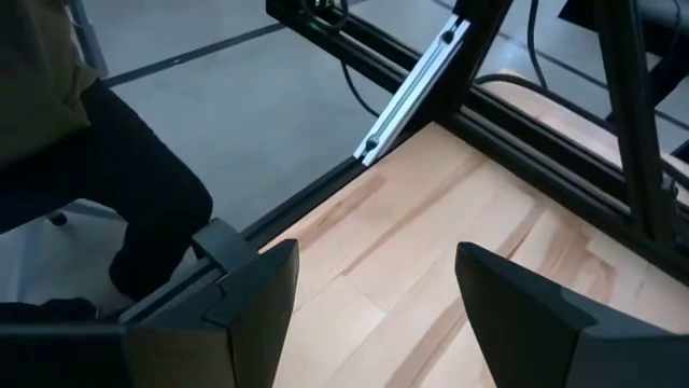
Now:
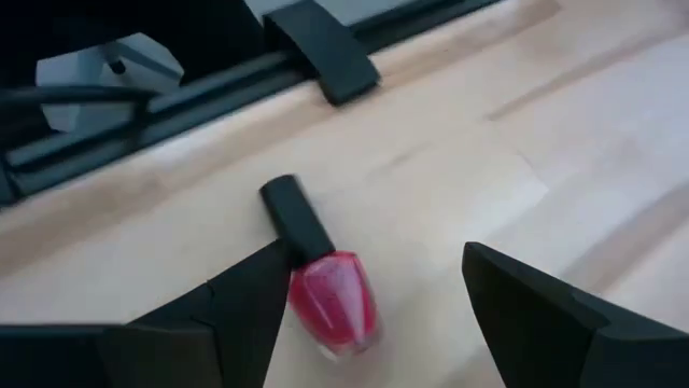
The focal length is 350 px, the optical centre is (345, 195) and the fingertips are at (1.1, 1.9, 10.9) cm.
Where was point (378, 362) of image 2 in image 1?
out of view
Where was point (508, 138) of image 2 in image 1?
[356, 285]
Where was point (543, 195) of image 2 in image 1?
[381, 319]
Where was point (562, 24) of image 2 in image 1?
[386, 193]
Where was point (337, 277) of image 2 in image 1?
out of view
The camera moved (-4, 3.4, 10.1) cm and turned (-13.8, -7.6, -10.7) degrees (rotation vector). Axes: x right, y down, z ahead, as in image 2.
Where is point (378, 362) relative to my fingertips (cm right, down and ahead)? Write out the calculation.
Match in image 1: out of view, so can't triangulate
Depth ≈ 11.7 cm
Right of the camera = (x - centre x) · depth / focal length = (378 - 345) · 11.7 / 350 = 1.1 cm
Down from the camera = (y - centre y) · depth / focal length = (362 - 195) · 11.7 / 350 = 5.6 cm
Offset = (right, down, depth) - fingertips = (1.1, 5.6, 11.7) - (1.1, 1.9, 10.9) = (0.0, 3.7, 0.8) cm
Between the fingers? no
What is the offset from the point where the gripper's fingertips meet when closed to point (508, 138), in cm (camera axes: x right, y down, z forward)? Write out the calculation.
Match in image 1: (356, 285)
Lens distortion: small
Without the rotation = (356, 285) rotated by (13.8, 7.6, 10.7) degrees = (393, 204)
Disparity in x = 393 - 508 = -115 px
Pixels from centre = 393 - 345 = 48 px
Depth = (focal length · move right - pixels from centre · move ahead) / disparity = (350 · (-4) - 48 · 10.1) / (-115) = (-1400 - 484.8) / (-115) = -1884.8 / (-115) = 16.4 cm
Right of the camera = (x - centre x) · depth / focal length = (508 - 345) · 16.4 / 350 = 7.6 cm
Down from the camera = (y - centre y) · depth / focal length = (138 - 195) · 16.4 / 350 = -2.7 cm
Offset = (right, down, depth) - fingertips = (7.6, -2.7, 16.4) - (1.1, 1.9, 10.9) = (6.5, -4.6, 5.5) cm
Between the fingers? no
